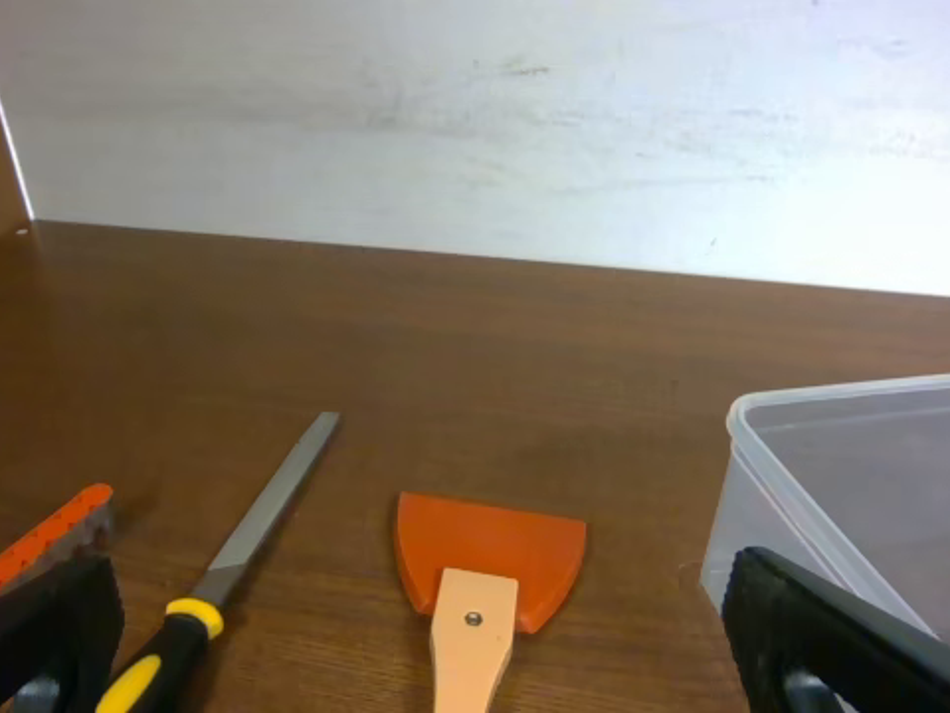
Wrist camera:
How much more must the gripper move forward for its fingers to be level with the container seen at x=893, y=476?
Approx. 17.1 cm.
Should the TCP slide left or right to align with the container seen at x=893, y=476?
Right.
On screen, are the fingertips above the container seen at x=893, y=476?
No.
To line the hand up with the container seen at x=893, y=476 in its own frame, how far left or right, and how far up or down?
Right by 21.6 cm, down by 10.7 cm.
